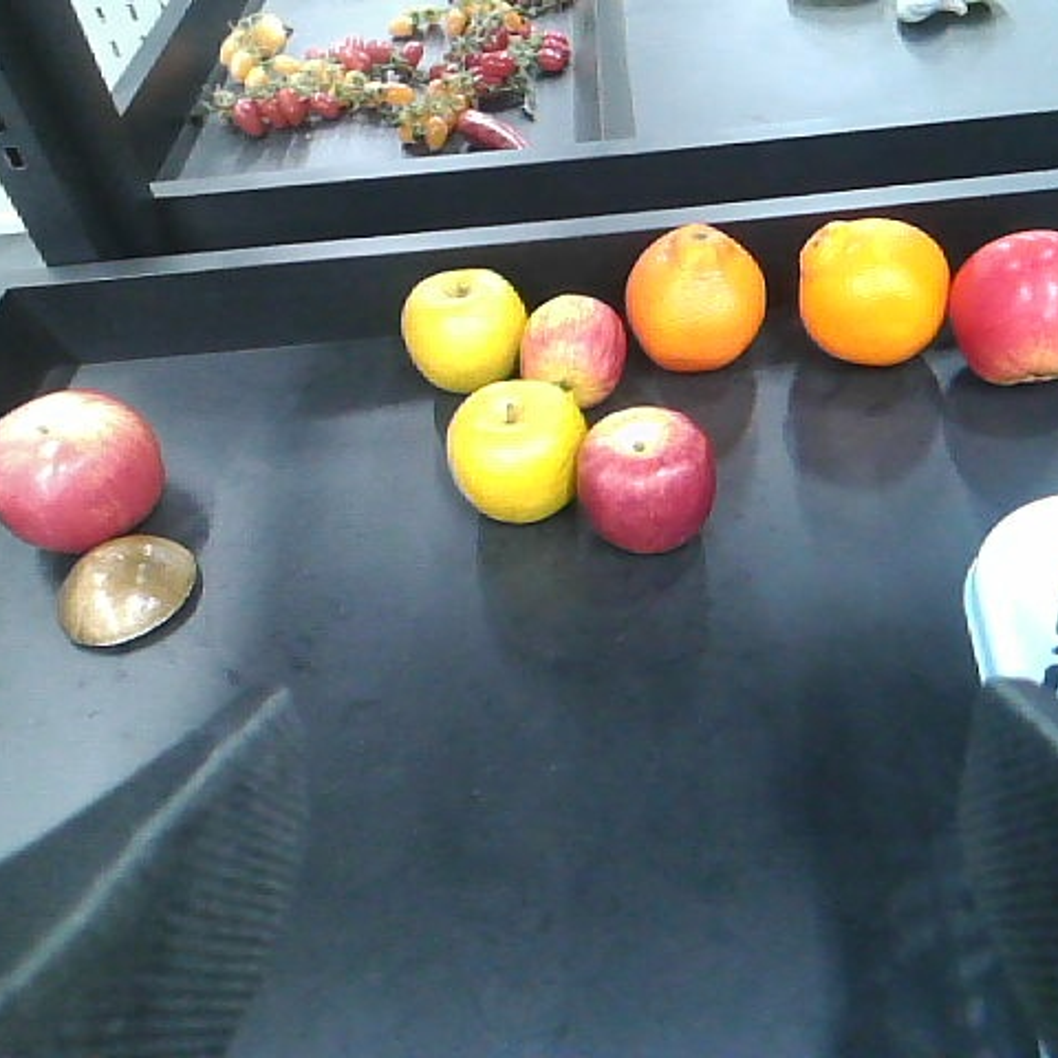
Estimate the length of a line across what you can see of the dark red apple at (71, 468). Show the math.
Physical size ≈ 8.8 cm
Endpoints: (39, 396), (102, 539)
Apparent size = sqrt((102 - 39)^2 + (539 - 396)^2) = 156 px
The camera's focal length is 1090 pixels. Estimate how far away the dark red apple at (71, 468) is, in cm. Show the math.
Depth = focal length * physical size / apparent size = 1090 * 8.8 / 156 = 61.5 cm
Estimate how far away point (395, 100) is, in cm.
101.1
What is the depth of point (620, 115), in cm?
99.5
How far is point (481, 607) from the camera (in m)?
0.596
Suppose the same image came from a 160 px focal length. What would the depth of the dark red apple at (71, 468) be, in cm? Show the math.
Depth = focal length * physical size / apparent size = 160 * 8.8 / 156 = 9.0 cm
